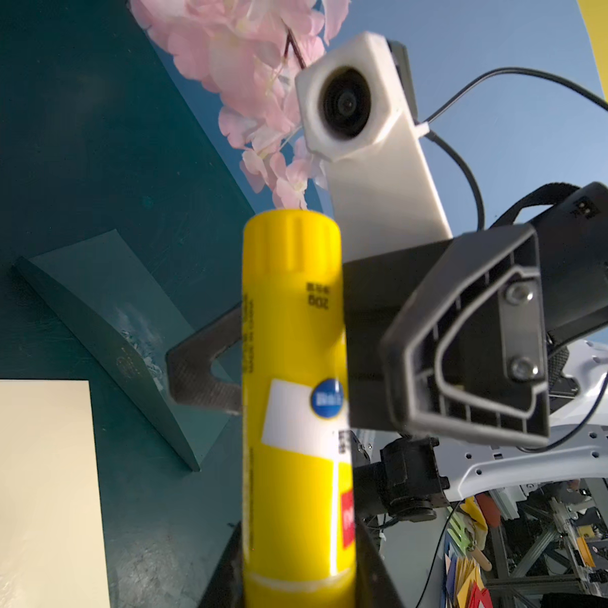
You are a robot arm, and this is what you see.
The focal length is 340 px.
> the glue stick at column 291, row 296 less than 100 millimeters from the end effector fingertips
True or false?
True.
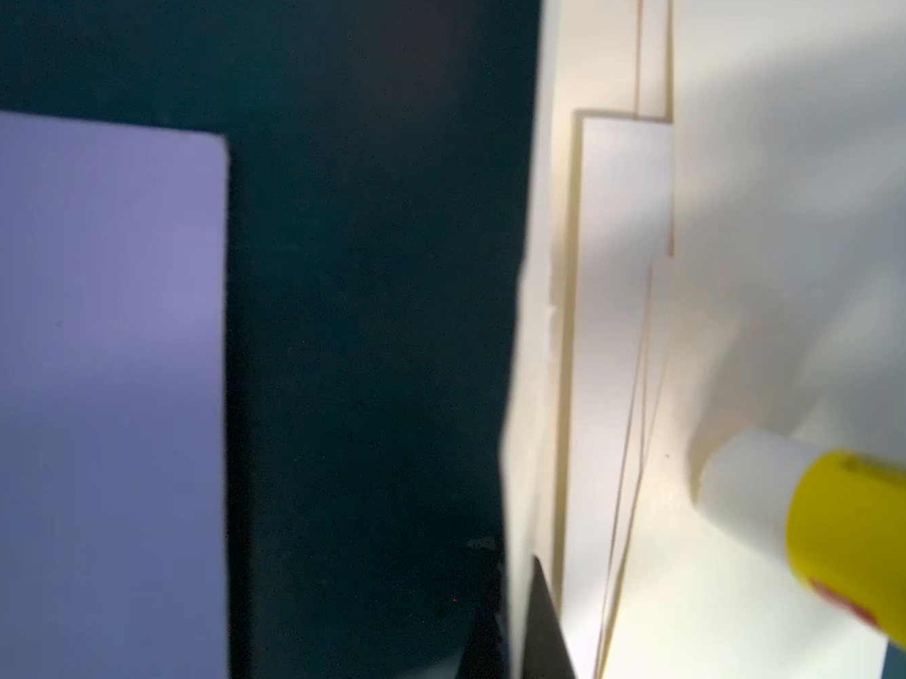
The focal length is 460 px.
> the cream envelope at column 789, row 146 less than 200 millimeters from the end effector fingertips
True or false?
True.
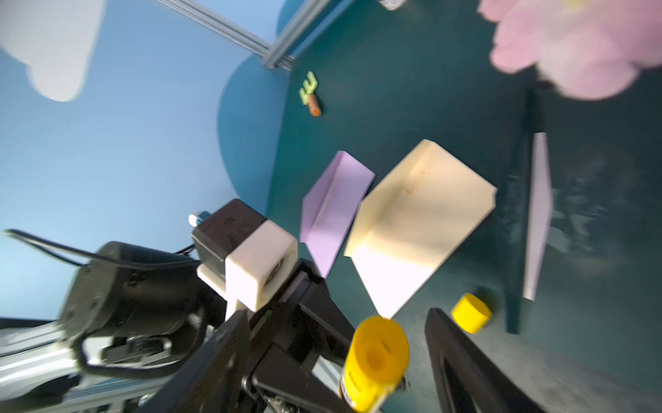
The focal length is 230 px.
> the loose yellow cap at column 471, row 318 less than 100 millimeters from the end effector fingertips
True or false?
False.
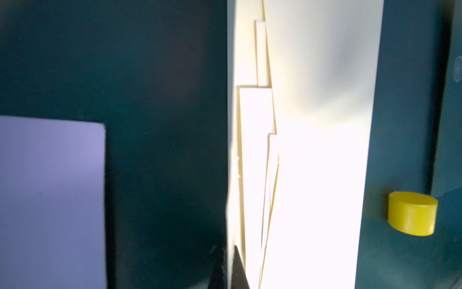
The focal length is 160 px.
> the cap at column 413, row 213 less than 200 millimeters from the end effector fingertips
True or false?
True.
